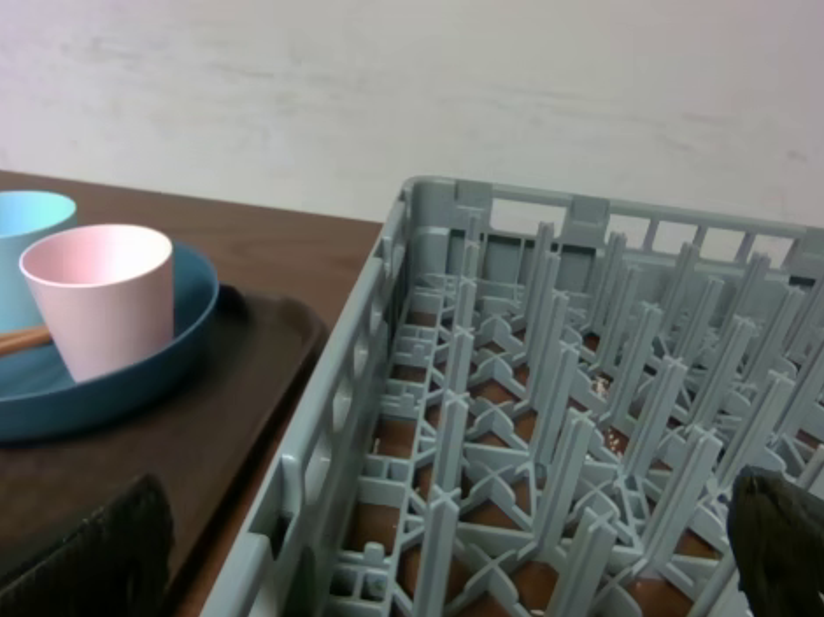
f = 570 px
State whether the blue plate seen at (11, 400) appears left or right of the gripper. Reply in plain English. In this image, the blue plate sits on the gripper's left.
How far forward of the tool tip is the blue plate, along the tool axis? Reply in plain English. Moving straight along its axis, the tool tip reaches the level of the blue plate after 0.152 meters.
